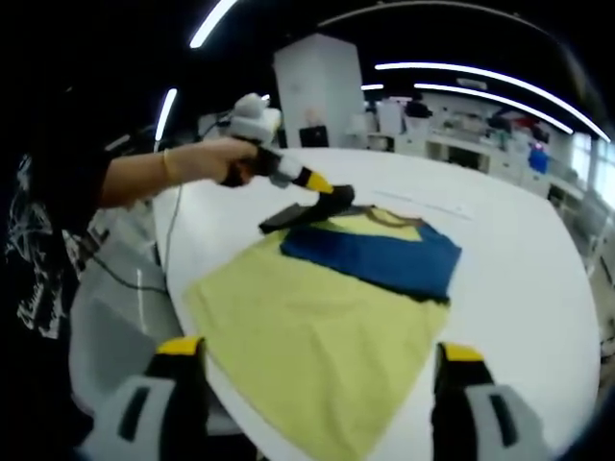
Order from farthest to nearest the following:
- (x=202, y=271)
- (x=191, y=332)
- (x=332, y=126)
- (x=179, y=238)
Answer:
1. (x=332, y=126)
2. (x=179, y=238)
3. (x=202, y=271)
4. (x=191, y=332)

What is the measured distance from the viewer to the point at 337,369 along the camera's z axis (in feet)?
0.616

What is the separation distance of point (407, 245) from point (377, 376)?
9.15 inches

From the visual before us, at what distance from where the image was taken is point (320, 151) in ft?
3.959

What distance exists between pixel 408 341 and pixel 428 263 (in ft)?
0.464

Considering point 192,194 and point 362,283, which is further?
point 192,194

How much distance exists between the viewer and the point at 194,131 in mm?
3825

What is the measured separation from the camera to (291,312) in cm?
26.1

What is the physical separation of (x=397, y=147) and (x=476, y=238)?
228.2 cm

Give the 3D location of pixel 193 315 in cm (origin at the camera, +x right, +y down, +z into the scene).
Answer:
(-20.0, 11.3, 27.4)

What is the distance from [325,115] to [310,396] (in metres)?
3.136

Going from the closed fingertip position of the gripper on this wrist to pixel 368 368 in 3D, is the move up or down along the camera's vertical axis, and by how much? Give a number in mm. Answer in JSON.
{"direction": "down", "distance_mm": 75}

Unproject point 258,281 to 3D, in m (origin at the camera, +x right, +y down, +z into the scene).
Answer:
(-0.093, 0.058, 0.318)

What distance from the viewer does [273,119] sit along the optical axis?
248 millimetres

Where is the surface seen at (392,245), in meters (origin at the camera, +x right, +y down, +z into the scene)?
(0.135, -0.002, 0.339)

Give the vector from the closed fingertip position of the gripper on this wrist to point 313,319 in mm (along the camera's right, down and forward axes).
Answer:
(-14, 38, 120)

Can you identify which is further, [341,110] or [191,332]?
[341,110]

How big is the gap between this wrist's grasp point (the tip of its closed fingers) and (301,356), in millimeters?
110

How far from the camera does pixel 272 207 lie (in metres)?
0.550

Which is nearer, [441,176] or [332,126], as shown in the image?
[441,176]

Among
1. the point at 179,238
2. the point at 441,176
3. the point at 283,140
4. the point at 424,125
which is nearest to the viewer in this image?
the point at 179,238

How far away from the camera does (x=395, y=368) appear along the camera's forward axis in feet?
0.574

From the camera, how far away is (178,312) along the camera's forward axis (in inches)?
11.04

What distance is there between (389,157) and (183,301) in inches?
39.43

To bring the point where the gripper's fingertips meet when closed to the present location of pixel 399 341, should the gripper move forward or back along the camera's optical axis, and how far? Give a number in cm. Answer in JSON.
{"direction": "forward", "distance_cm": 7.2}

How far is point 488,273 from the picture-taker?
24.4cm

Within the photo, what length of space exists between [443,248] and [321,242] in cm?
22.7
